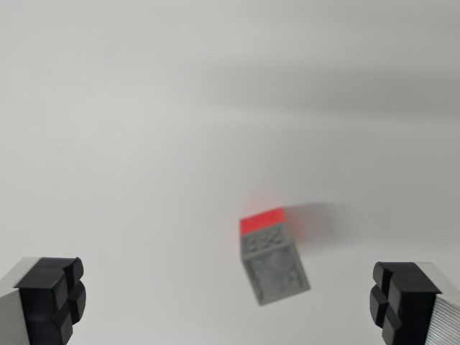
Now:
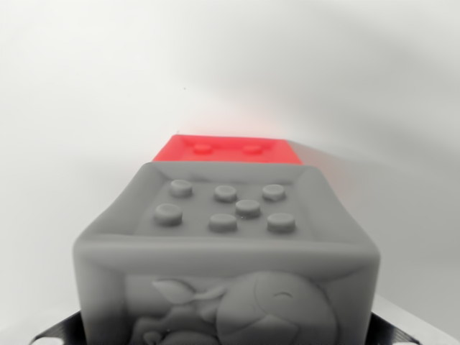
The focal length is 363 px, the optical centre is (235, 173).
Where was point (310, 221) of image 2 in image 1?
[284, 240]
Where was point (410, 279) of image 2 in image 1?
[352, 241]
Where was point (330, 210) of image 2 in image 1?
[289, 236]
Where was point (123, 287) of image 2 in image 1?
[251, 267]
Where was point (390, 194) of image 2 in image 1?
[327, 212]
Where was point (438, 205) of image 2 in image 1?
[347, 209]
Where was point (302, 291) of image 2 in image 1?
[285, 256]
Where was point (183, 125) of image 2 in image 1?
[242, 215]
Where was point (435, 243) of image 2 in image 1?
[354, 224]
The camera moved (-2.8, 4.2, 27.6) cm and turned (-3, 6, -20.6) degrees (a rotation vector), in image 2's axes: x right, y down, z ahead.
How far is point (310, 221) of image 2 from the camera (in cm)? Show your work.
Match in image 1: (284, 240)
Lens distortion: small
With the camera's turn undone = (284, 240) rotated by (3, -6, 20.6) degrees = (223, 227)
Shift in x = 223 − 310 = -87 px
Pixels from centre = 223 − 235 = -12 px
Depth = (focal length × move right − pixels from centre × move ahead) ÷ shift = (363 × (-2.8) − (-12) × 27.6) ÷ (-87) = (-1016.4 − (-331.2)) ÷ (-87) = -685.2 ÷ (-87) = 7.9 cm
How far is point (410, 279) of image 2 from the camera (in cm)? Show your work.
Match in image 1: (352, 241)
Lens distortion: small
With the camera's turn undone = (352, 241) rotated by (3, -6, 20.6) degrees = (284, 249)
Shift in x = 284 − 410 = -126 px
Pixels from centre = 284 − 235 = 49 px
Depth = (focal length × move right − pixels from centre × move ahead) ÷ shift = (363 × (-2.8) − 49 × 27.6) ÷ (-126) = (-1016.4 − 1352.4) ÷ (-126) = -2368.8 ÷ (-126) = 18.8 cm
